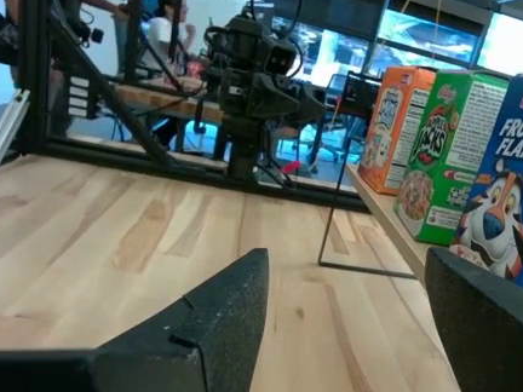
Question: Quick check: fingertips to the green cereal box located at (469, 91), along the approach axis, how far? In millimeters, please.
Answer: 179

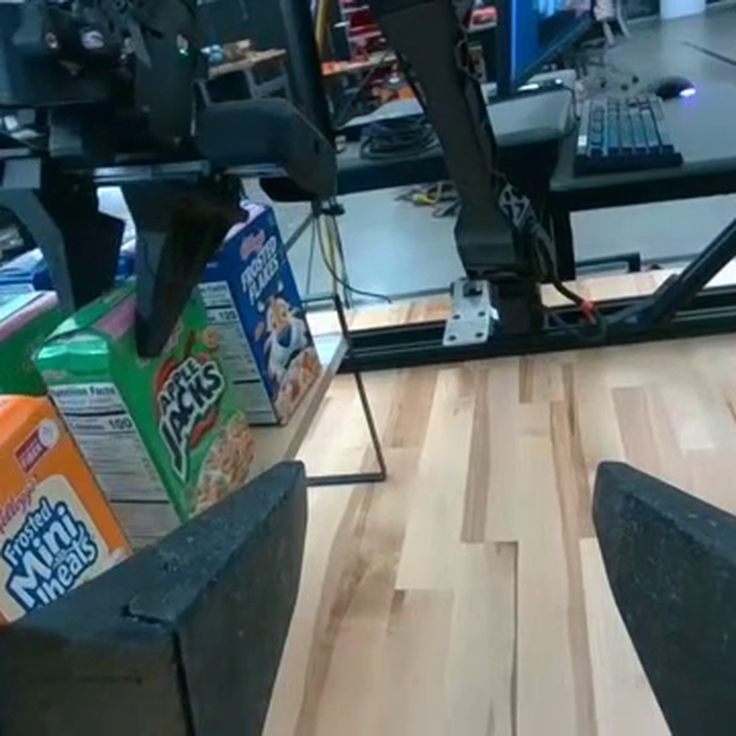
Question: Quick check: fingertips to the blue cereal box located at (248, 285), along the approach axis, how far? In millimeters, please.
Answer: 282

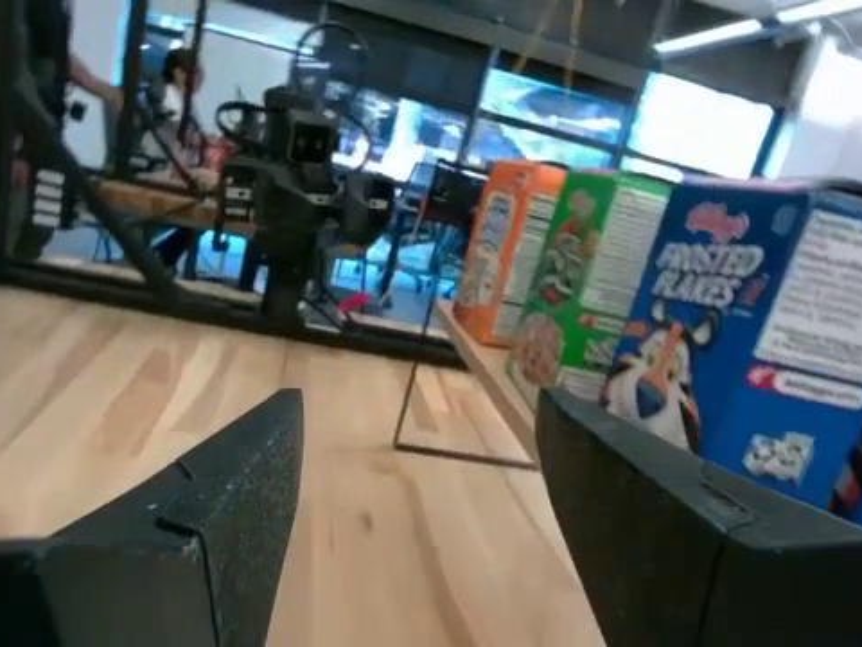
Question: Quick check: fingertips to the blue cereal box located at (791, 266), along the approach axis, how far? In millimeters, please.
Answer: 88

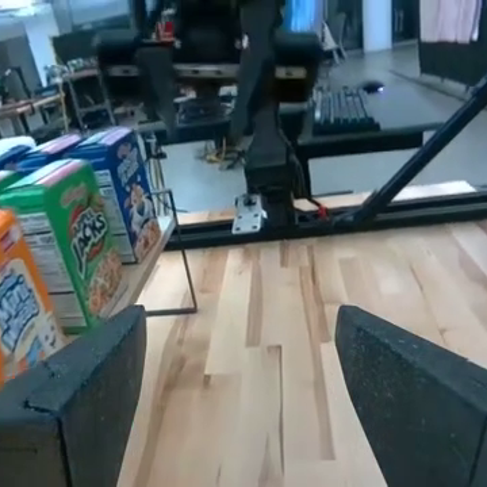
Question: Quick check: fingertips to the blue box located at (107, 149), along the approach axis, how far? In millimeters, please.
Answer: 305

